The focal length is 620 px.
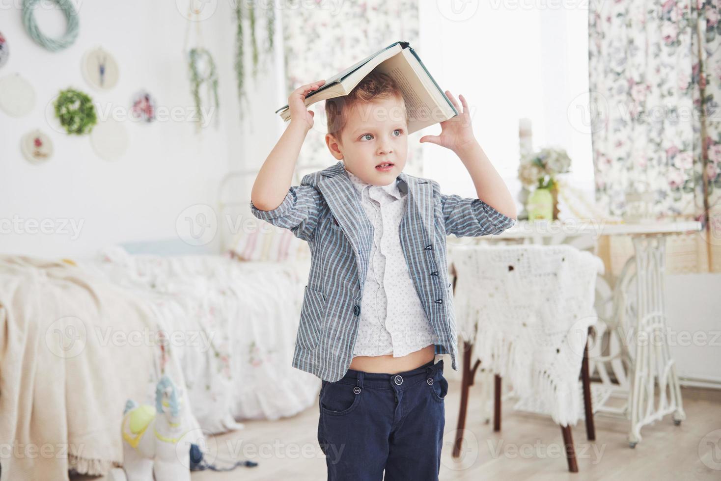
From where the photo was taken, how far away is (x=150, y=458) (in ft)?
5.87

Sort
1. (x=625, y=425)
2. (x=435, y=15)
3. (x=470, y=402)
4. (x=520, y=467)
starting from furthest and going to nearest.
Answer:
(x=435, y=15) > (x=470, y=402) > (x=625, y=425) > (x=520, y=467)

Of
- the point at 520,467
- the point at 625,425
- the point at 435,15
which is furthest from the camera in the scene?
the point at 435,15

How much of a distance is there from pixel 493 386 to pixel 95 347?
1.51 metres

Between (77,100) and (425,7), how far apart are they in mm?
1967

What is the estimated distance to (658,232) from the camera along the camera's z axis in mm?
2193

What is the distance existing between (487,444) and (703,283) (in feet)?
3.94

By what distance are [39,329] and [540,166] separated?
6.24ft

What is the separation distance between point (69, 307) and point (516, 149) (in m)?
2.18

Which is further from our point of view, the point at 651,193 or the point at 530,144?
the point at 530,144

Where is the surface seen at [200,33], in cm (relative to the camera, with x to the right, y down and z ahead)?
(-106, -137, 410)

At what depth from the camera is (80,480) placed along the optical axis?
204 centimetres

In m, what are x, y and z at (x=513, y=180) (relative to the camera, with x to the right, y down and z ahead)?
(0.79, -0.31, 3.21)

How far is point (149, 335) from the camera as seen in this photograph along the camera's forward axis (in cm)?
230

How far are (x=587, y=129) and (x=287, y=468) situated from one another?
1947 millimetres

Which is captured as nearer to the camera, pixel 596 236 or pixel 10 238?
pixel 596 236

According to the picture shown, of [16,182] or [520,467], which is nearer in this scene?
[520,467]

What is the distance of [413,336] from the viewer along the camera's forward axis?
1060 mm

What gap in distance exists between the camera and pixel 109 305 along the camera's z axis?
223cm

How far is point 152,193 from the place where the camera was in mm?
3799

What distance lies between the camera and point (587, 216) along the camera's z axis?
259cm

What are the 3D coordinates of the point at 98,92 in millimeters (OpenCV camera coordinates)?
(-1482, -838, 3502)

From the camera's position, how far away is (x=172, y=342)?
2.41 meters
